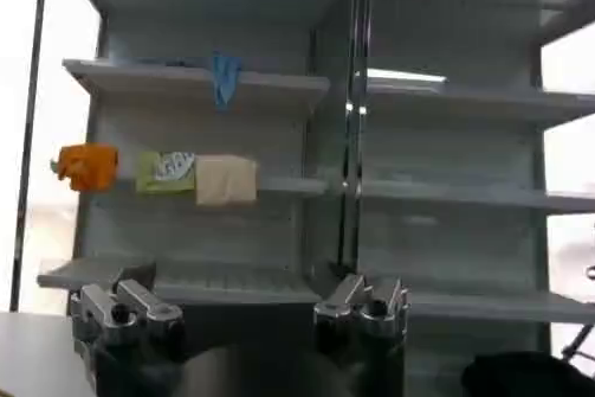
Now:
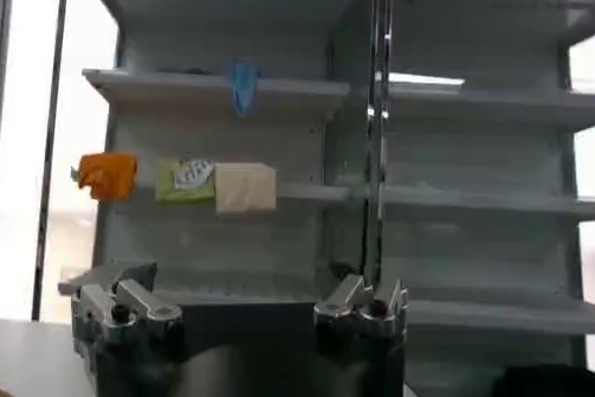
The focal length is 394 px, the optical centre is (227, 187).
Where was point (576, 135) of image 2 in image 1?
[546, 132]
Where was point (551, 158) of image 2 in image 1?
[523, 154]
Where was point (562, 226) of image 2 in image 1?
[532, 220]
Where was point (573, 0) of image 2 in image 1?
[545, 1]
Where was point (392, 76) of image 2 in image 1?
[371, 72]
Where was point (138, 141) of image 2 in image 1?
[120, 133]
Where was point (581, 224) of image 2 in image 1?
[549, 217]
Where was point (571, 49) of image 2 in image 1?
[543, 48]
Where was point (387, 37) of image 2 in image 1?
[366, 33]
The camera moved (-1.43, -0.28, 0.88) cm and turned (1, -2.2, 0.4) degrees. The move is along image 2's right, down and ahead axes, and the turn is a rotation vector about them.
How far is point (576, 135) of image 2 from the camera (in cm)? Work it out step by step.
In image 1: (546, 132)
Lens distortion: small
Without the rotation = (546, 132) rotated by (-1, 2.2, -0.4) degrees = (571, 135)
Shift in x = 571 - 576 = -5 px, too small to triangulate
Estimated depth ≈ 151.8 cm
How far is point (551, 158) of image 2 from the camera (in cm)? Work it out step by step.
In image 1: (523, 154)
Lens distortion: small
Without the rotation = (523, 154) rotated by (-1, 2.2, -0.4) degrees = (547, 158)
Shift in x = 547 - 551 = -4 px, too small to triangulate
Estimated depth ≈ 154.8 cm
